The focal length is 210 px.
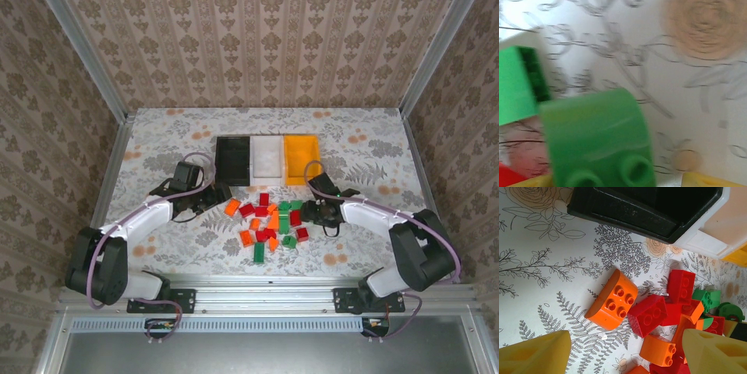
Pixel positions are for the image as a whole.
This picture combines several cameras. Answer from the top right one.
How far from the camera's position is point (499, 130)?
11.2cm

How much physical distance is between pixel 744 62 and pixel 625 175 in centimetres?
6.8

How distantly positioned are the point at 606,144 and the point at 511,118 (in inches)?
2.03

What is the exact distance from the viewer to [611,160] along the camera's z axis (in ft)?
0.221

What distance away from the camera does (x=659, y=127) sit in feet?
0.318

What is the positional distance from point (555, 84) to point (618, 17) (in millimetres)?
44

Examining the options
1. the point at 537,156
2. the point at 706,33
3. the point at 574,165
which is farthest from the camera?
the point at 537,156

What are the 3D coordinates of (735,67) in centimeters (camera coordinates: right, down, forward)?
(4.8, -1.1, 8.8)

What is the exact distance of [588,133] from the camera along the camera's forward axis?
2.68 inches

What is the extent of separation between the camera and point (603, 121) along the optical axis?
7.0 cm

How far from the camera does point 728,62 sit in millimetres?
89

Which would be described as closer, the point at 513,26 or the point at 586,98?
the point at 586,98

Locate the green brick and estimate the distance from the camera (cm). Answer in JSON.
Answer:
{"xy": [600, 152], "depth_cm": 6.7}

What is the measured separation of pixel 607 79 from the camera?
0.322 ft

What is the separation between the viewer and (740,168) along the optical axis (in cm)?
9.3

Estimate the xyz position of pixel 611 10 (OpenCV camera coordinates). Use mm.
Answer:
(-5, -37, 94)

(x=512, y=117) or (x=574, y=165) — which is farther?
(x=512, y=117)
